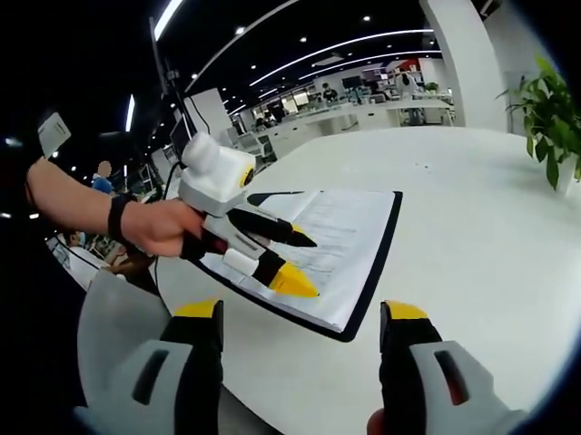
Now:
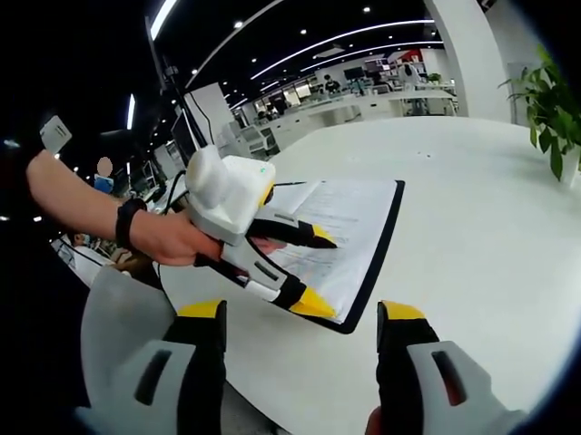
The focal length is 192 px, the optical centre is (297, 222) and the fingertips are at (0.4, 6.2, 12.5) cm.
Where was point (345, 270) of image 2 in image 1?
[344, 279]
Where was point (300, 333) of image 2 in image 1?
[300, 341]
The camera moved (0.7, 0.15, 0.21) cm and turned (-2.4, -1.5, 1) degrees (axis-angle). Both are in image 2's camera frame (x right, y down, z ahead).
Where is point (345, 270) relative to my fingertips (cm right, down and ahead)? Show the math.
In image 1: (344, 279)
Lens distortion: small
Corrected for the turn = (344, 279) rotated by (2.4, 1.5, -1) degrees = (350, 270)
Shift in x = 350 - 345 = 5 px, too small to triangulate
Estimated depth: about 23.2 cm
Right of the camera: about 5.9 cm
Down from the camera: about 6.1 cm
Offset = (right, down, depth) - fingertips = (5.9, 6.1, 23.2) - (0.4, 6.2, 12.5) = (5.5, -0.1, 10.7) cm
Between the fingers? no
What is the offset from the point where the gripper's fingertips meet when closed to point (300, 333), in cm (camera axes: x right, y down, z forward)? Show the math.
In image 1: (300, 341)
Lens distortion: too large to triangulate
Estimated depth: about 19.6 cm
Right of the camera: about 0.4 cm
Down from the camera: about 13.0 cm
Offset = (right, down, depth) - fingertips = (0.4, 13.0, 19.6) - (0.4, 6.2, 12.5) = (0.0, 6.8, 7.1) cm
Between the fingers? no
